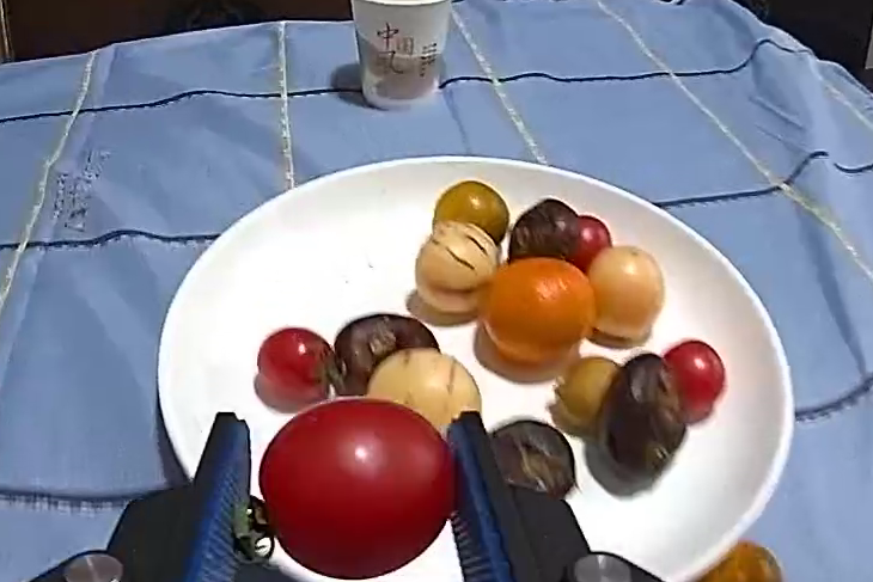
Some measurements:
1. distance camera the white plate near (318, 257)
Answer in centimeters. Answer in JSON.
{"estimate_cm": 35.2}
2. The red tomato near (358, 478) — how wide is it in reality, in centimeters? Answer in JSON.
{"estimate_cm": 2.8}
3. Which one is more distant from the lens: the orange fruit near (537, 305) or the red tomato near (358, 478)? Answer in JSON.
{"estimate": "orange fruit"}
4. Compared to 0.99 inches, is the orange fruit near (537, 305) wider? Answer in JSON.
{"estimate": true}
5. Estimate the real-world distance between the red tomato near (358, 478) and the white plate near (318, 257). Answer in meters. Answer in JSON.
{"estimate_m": 0.253}
